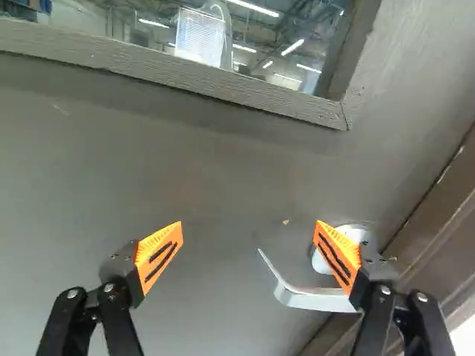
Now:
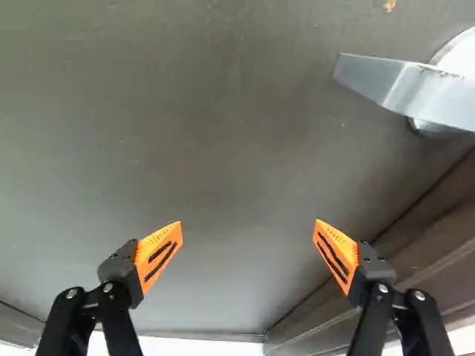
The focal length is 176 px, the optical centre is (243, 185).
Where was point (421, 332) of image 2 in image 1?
on the gripper
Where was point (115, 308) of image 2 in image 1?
on the gripper
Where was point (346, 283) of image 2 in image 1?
on the gripper
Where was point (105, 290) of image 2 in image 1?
on the gripper
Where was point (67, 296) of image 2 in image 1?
on the gripper
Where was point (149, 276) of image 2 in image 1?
on the gripper
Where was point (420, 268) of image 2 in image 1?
[335, 342]
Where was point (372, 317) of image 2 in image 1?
on the gripper
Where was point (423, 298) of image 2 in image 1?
on the gripper
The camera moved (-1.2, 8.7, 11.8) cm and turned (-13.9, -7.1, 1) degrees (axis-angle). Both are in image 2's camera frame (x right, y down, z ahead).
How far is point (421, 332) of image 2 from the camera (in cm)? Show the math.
Same point in image 1: it moves with the camera, so can't triangulate
Depth ≈ 8.2 cm
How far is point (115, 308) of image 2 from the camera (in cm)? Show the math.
Same point in image 1: it moves with the camera, so can't triangulate
Depth ≈ 9.2 cm
